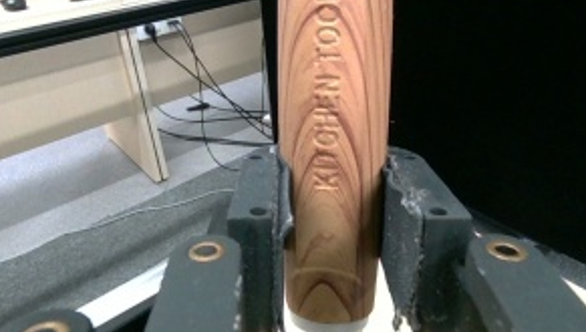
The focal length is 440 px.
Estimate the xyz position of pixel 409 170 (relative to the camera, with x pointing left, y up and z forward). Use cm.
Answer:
(-2.7, -0.1, 10.2)

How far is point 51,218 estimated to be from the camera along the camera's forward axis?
1.65 metres

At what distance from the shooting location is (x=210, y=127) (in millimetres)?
2208

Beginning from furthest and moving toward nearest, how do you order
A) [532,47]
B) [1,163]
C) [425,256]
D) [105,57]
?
1. [1,163]
2. [105,57]
3. [532,47]
4. [425,256]

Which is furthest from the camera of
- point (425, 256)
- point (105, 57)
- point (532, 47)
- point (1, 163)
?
point (1, 163)

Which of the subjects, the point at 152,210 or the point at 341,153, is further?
the point at 152,210

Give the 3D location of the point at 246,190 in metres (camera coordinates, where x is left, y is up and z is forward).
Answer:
(0.009, -0.005, 0.090)

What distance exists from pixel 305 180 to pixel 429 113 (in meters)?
0.74

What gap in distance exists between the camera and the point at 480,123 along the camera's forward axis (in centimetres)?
71.5

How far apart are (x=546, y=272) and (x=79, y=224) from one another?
176.2 cm

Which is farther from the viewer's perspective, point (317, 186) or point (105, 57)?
point (105, 57)

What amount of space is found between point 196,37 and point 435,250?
5.472 feet

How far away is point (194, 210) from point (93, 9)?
2.626ft

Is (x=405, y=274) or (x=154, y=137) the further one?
(x=154, y=137)

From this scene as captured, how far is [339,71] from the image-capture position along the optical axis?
0.09m

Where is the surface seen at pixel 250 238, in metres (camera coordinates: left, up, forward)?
(0.008, -0.013, 0.079)

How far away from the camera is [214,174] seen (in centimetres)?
185.8

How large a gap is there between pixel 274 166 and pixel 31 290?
1.53 metres

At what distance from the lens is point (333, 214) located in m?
0.10

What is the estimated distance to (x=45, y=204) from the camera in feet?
5.64

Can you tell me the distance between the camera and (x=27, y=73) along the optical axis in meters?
1.33

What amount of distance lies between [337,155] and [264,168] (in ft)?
0.06

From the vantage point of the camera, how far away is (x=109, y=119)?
5.147ft
